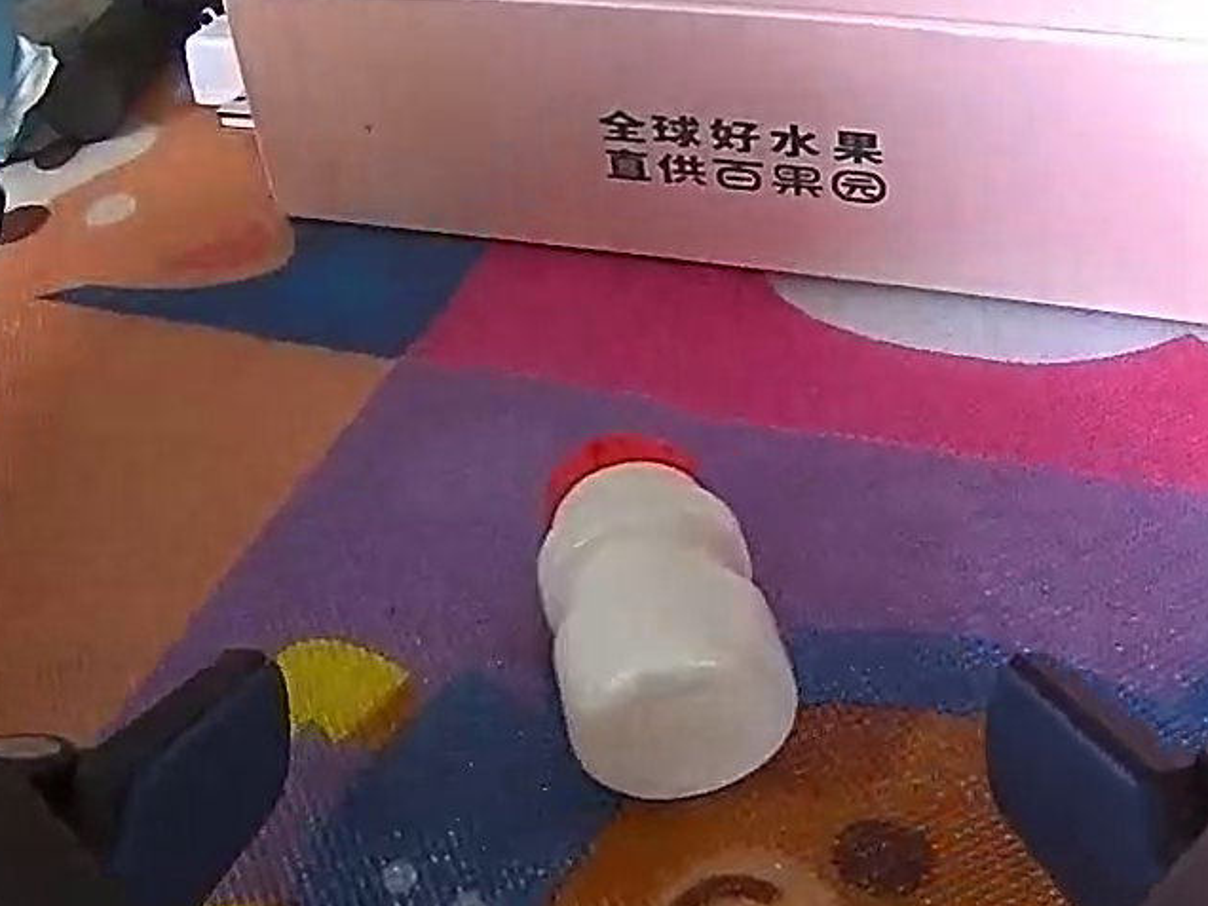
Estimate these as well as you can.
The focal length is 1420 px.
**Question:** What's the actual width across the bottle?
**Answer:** 25 millimeters

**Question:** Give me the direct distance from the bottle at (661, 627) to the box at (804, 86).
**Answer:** 101 millimeters

